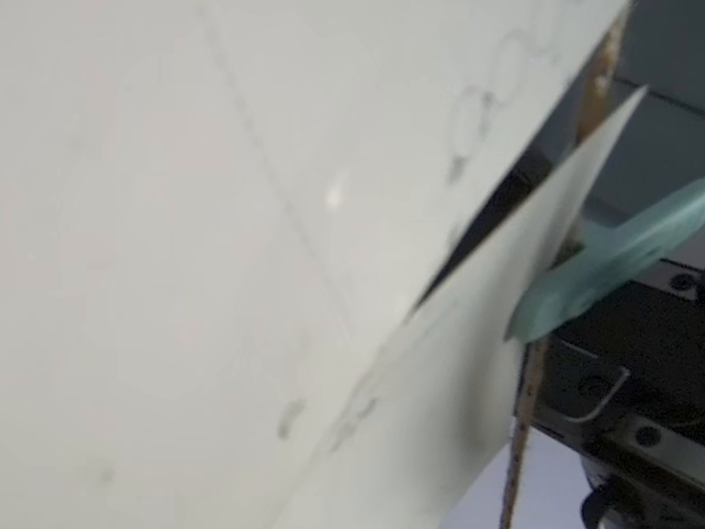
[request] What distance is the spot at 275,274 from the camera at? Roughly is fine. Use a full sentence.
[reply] In this image, the depth of the spot at 275,274 is roughly 6 cm.
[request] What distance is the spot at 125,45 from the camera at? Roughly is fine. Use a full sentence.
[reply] In this image, the depth of the spot at 125,45 is roughly 4 cm.
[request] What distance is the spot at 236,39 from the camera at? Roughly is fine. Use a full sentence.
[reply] In this image, the depth of the spot at 236,39 is roughly 5 cm.
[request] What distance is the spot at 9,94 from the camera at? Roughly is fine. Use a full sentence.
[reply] In this image, the depth of the spot at 9,94 is roughly 4 cm.
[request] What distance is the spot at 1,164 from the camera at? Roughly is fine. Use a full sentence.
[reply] In this image, the depth of the spot at 1,164 is roughly 4 cm.
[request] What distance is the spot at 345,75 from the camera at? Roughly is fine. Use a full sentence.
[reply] In this image, the depth of the spot at 345,75 is roughly 6 cm.
